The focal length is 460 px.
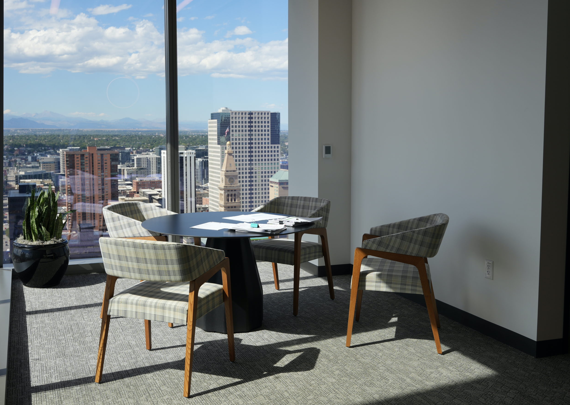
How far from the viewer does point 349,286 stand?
433 centimetres

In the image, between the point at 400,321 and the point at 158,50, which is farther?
the point at 158,50

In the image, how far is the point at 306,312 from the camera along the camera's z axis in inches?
142

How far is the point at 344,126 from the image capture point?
4652 millimetres

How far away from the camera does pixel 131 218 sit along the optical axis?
3.52 metres

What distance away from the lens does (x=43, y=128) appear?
15.2ft

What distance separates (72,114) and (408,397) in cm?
409

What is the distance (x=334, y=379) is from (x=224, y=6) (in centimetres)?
423

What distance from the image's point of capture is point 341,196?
4.70 m

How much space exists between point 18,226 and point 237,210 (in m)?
2.26

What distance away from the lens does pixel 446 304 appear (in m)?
3.50

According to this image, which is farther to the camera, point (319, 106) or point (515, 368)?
point (319, 106)

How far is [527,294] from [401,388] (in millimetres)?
1036

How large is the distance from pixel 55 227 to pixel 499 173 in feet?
12.3

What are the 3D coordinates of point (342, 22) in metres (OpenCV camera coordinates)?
(0.57, -1.77, 4.56)

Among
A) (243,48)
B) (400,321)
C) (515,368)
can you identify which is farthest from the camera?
(243,48)

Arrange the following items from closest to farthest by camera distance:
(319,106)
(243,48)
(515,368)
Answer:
1. (515,368)
2. (319,106)
3. (243,48)

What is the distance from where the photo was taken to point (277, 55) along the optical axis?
5443mm

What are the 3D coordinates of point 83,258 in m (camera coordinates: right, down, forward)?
(-2.10, 0.58, 4.84)

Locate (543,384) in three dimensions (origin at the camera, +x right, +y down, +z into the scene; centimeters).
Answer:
(137, 96, 247)

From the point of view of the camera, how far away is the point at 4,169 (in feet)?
14.8

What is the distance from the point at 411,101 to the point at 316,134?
3.44 feet
